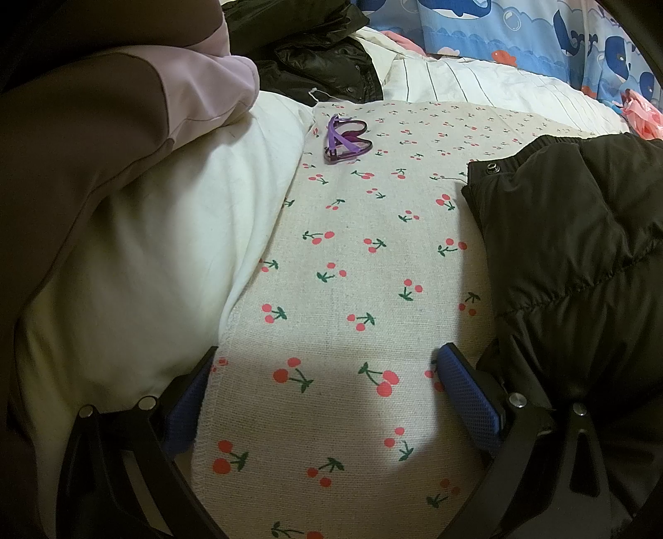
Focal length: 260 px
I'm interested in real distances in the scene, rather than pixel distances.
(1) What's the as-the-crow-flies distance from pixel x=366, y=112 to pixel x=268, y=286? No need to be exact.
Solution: 0.28 metres.
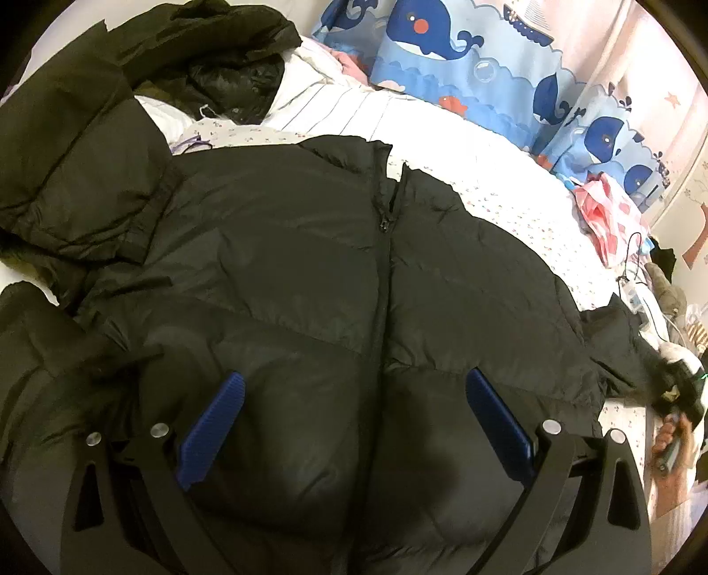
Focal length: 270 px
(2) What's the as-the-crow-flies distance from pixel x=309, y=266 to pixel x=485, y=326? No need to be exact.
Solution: 0.15 metres.
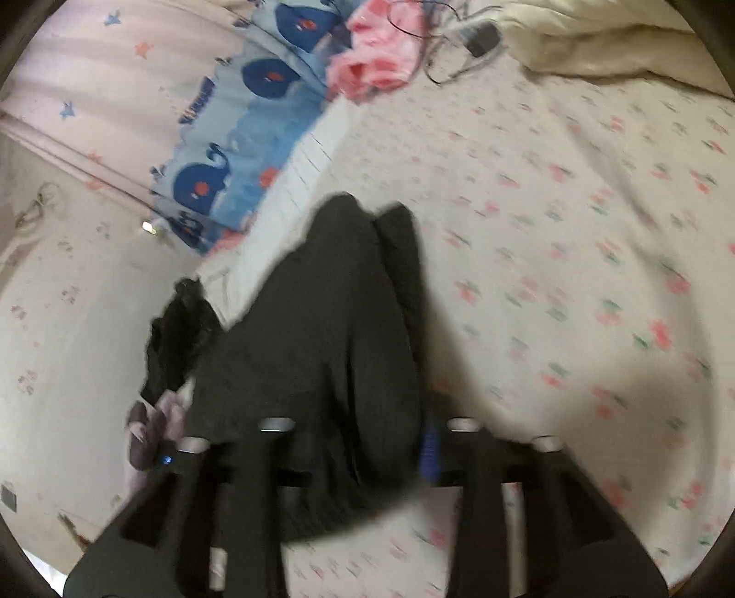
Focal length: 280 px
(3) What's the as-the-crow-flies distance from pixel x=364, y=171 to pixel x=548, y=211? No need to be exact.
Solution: 0.32 metres.
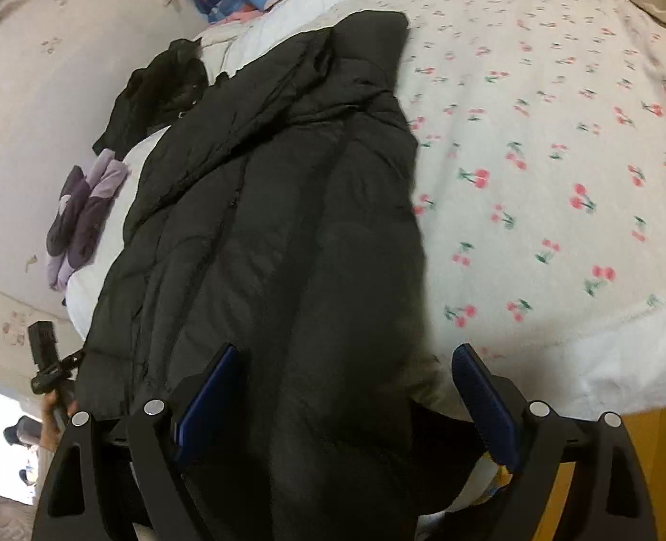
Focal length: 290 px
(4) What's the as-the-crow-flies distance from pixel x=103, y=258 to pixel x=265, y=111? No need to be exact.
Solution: 0.61 metres.
